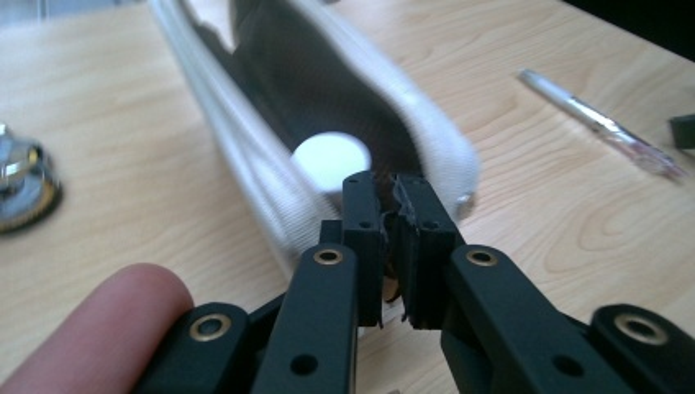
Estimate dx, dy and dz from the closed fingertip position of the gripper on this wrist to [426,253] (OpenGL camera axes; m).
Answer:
(0.009, -0.005, 0.032)

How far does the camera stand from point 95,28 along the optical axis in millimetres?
367

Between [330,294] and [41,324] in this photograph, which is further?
[41,324]

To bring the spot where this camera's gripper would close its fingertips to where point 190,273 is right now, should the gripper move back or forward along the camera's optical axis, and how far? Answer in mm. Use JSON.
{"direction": "forward", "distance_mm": 83}

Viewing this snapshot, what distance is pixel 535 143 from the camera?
272mm

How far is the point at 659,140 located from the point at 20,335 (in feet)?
1.426

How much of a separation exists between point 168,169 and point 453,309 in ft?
0.747

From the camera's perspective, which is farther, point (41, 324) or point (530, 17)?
point (530, 17)

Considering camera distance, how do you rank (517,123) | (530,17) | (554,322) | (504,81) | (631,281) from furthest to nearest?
(530,17)
(504,81)
(517,123)
(631,281)
(554,322)

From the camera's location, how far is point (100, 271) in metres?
0.195

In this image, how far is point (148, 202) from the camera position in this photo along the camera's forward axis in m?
0.226

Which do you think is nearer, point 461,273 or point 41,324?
point 461,273

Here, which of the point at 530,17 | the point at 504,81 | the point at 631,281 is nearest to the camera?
the point at 631,281

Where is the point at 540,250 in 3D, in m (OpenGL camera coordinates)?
(0.115, -0.032, -0.211)

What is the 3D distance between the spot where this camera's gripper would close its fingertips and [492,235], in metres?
0.132

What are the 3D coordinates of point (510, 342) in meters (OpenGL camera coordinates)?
(0.025, -0.022, -0.053)

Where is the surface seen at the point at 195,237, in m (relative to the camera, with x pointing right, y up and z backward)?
(-0.090, -0.024, -0.211)

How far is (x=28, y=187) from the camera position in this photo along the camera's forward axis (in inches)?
8.48

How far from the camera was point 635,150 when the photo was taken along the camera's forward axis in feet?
0.849

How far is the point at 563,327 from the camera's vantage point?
5.6 centimetres

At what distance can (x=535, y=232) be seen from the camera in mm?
219

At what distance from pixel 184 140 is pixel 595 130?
321 mm

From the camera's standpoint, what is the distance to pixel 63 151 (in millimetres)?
253

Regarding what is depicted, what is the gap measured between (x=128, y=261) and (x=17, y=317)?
0.178 ft

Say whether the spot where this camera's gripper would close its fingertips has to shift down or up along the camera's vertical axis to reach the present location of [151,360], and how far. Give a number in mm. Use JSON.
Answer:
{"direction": "down", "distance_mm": 18}

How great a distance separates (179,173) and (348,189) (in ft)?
0.596

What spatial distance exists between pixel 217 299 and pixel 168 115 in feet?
0.551
